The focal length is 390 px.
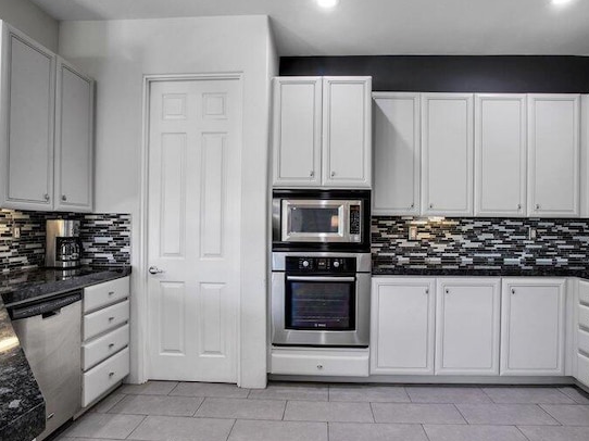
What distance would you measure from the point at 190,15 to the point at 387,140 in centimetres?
182

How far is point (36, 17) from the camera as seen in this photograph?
289 centimetres

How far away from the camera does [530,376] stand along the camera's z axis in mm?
2922

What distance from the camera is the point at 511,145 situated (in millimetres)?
3156

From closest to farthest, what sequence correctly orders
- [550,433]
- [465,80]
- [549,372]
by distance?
[550,433] < [549,372] < [465,80]

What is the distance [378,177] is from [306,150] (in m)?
0.68

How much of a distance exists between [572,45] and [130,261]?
159 inches

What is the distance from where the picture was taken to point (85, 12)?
2.96 metres

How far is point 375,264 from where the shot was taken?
3465mm

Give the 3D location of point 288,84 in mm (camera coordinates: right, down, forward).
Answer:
(-44, -1058, 3019)

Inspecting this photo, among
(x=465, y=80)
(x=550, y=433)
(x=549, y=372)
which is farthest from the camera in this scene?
(x=465, y=80)

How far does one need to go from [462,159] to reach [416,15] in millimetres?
1164

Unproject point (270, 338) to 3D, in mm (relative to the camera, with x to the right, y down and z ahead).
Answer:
(-188, 918, 2984)

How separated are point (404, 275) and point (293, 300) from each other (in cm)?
88

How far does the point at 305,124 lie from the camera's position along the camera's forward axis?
299 centimetres

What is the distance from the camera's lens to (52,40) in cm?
307

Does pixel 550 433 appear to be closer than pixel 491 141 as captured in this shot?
Yes

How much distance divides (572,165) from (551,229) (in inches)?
24.1

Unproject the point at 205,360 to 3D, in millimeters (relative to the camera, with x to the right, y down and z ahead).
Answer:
(-685, 1085, 2992)

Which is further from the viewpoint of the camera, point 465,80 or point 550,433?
point 465,80

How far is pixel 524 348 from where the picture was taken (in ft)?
9.57

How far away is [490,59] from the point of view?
3.45m

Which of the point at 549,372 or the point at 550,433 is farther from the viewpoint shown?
the point at 549,372
